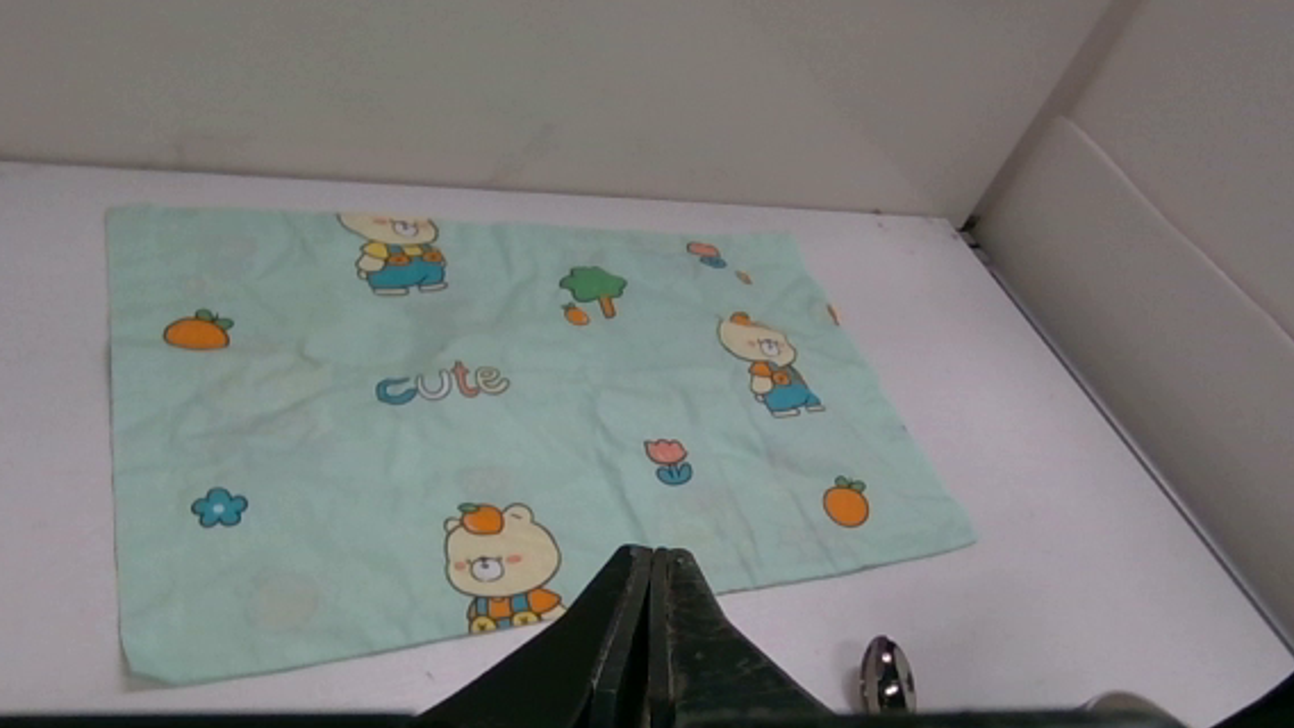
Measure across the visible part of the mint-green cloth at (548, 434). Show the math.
Real size ≈ 55.0 cm
Edges: (113, 446), (902, 425)
Apparent size = √((902 − 113)² + (446 − 425)²) = 789 px
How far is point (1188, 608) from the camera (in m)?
0.72
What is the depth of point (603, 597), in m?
0.12
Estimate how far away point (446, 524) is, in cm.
52.2
